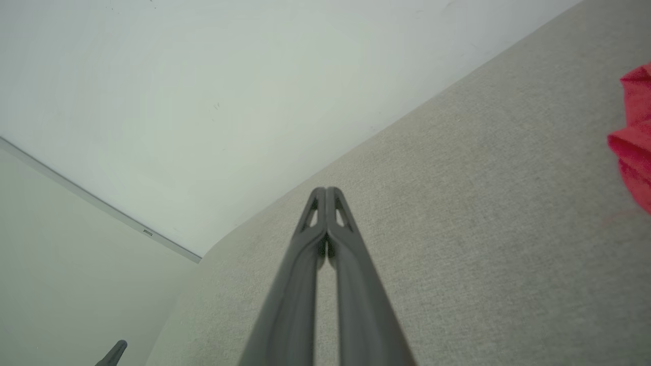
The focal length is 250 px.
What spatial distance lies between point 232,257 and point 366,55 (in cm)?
53.3

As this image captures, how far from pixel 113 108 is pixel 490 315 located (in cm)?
95.0

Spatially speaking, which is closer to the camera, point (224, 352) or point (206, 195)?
point (224, 352)

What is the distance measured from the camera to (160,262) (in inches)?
41.42

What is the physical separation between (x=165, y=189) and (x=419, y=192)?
0.90 m

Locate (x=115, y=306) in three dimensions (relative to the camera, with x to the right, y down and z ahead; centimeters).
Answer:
(-78.0, 47.7, 88.5)

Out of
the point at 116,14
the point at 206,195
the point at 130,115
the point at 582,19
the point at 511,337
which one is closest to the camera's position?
the point at 511,337

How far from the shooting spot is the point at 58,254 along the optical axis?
807 millimetres

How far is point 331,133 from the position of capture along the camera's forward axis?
0.67 m

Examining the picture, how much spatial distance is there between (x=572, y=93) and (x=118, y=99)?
3.107 ft

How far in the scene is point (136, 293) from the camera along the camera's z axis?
945 millimetres

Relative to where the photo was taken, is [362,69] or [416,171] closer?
[416,171]

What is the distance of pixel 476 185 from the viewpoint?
23.5 centimetres

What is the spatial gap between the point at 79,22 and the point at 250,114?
0.46m

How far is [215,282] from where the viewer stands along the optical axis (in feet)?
1.68

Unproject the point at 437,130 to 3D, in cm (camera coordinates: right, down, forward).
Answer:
(15.3, -6.6, 33.5)

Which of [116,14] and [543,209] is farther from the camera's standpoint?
[116,14]

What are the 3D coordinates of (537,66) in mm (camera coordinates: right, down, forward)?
(254, -134, 284)

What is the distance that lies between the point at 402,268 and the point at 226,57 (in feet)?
1.94

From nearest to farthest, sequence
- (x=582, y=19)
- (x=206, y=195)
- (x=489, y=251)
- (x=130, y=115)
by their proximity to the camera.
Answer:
(x=489, y=251)
(x=582, y=19)
(x=130, y=115)
(x=206, y=195)

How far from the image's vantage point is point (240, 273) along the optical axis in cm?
45.3

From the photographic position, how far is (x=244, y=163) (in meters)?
0.76

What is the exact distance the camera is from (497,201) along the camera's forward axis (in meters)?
0.21
